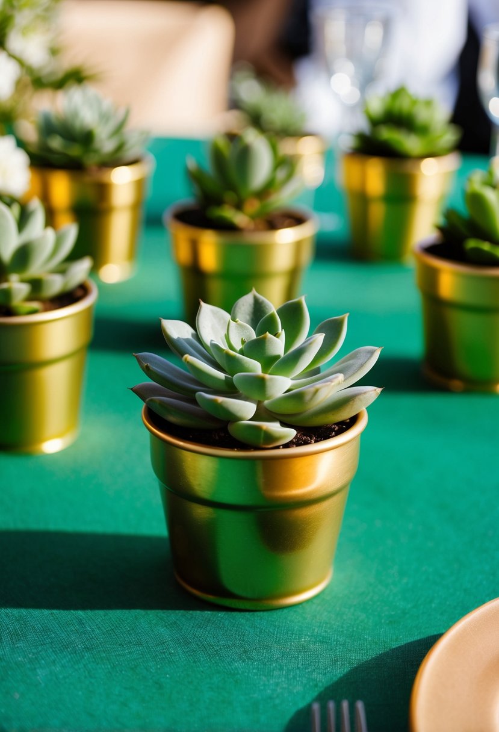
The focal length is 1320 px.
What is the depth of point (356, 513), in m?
0.525
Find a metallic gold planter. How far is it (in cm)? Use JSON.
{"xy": [254, 514], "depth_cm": 43.9}
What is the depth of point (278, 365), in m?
0.447
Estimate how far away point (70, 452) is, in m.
0.573
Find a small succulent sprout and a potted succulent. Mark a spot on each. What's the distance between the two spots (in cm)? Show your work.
Small succulent sprout: at (257, 371), depth ≈ 44.7 cm
Potted succulent: at (255, 448), depth ≈ 44.1 cm
Offset in the image plane ≈ 2.6 cm
Depth offset = 44.7 − 44.1 = 0.6 cm
Total distance = √(offset in the image plane² + depth offset²) = √(2.6² + 0.6²) = 2.7 cm
